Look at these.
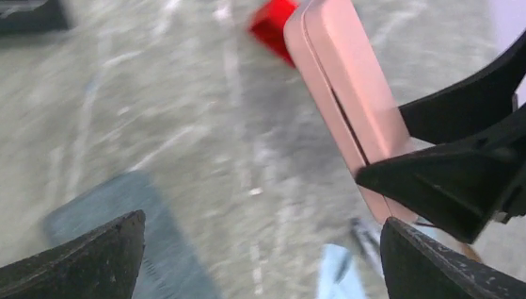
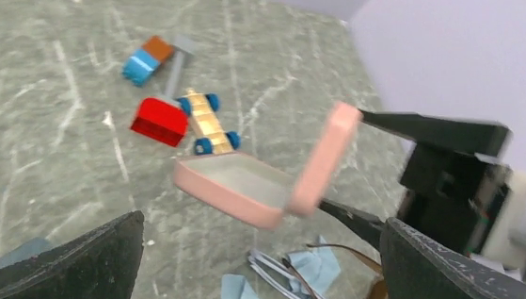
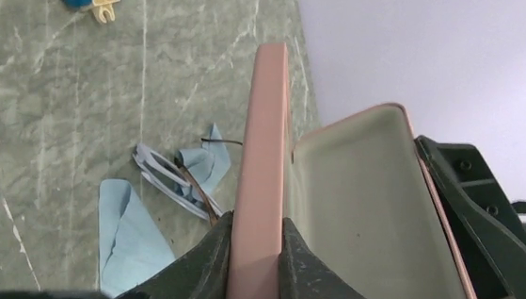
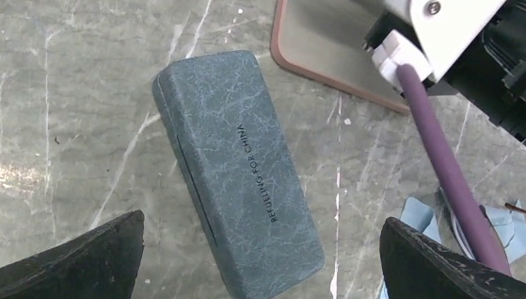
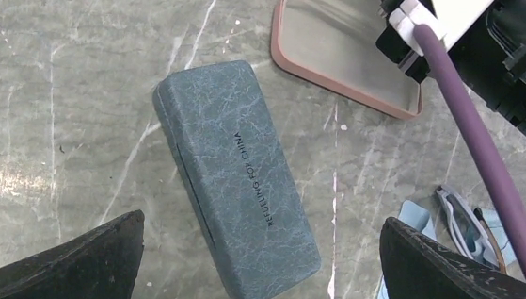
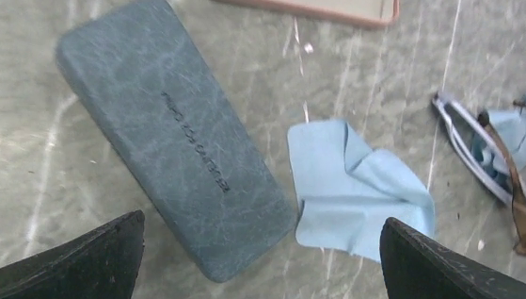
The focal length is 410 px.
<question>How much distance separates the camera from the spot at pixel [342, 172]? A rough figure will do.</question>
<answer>Close to 31 centimeters.</answer>
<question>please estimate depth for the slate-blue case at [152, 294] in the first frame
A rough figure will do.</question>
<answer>I'd say 25 centimeters.</answer>
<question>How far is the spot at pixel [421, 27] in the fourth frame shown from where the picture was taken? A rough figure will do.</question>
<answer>Close to 16 centimeters.</answer>
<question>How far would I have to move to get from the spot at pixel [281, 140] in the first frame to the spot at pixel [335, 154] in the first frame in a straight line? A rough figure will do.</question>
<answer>roughly 7 centimeters</answer>
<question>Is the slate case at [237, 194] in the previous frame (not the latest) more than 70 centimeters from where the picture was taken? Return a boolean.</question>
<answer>False</answer>
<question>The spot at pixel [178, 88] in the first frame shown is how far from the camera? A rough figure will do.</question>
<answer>The spot at pixel [178, 88] in the first frame shown sits about 33 centimeters away.</answer>
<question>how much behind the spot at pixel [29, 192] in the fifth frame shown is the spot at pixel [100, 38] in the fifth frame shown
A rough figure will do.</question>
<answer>The gap is 4 centimeters.</answer>
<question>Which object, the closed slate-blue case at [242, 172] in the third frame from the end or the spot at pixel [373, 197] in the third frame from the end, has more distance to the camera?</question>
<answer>The spot at pixel [373, 197] in the third frame from the end, by depth.</answer>
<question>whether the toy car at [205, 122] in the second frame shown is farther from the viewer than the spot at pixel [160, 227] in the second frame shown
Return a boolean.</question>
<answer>True</answer>
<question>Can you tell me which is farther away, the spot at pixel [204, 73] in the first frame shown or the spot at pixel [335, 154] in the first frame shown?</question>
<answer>The spot at pixel [335, 154] in the first frame shown, it's more distant.</answer>
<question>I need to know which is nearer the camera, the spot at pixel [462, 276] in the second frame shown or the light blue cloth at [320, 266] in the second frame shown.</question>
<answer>Pretty sure it's the spot at pixel [462, 276] in the second frame shown.</answer>
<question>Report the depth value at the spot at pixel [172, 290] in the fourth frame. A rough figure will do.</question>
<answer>26 centimeters, roughly.</answer>
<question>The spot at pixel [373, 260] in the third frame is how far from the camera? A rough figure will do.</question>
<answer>Close to 18 centimeters.</answer>
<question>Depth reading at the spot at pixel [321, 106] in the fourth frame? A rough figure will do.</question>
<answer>Approximately 35 centimeters.</answer>
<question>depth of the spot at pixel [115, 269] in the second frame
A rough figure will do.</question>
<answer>Depth: 12 centimeters.</answer>
